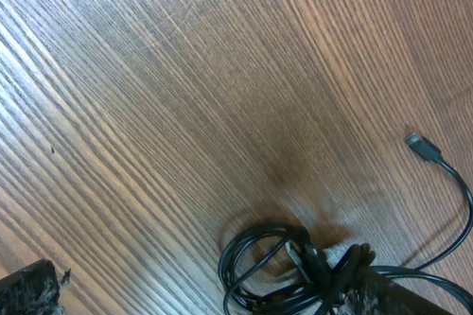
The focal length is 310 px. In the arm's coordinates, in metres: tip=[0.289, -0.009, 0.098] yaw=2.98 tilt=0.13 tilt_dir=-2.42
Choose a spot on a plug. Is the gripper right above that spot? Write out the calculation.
Plug: pixel (422, 147)
Going straight down, the gripper lands at: (192, 163)
Offset right in the picture: about 0.156 m
Offset up in the picture: about 0.009 m
Picture right, in the arm's axes = (cos(yaw), sin(yaw)) = (cos(2.98), sin(2.98)) = (-0.987, 0.161)
Picture up, in the arm's axes = (-sin(yaw), cos(yaw)) = (-0.161, -0.987)
Move = offset right * picture right + offset up * picture up = 0.156 * (-0.987, 0.161) + 0.009 * (-0.161, -0.987) = (-0.155, 0.016) m
Goal = tip + move = (0.289, -0.009) + (-0.155, 0.016) = (0.134, 0.007) m
Length of the move = sqrt((-0.155)^2 + 0.016^2) = 0.156 m
Lined up (within 0.02 m)? 0.156 >= 0.02, so no
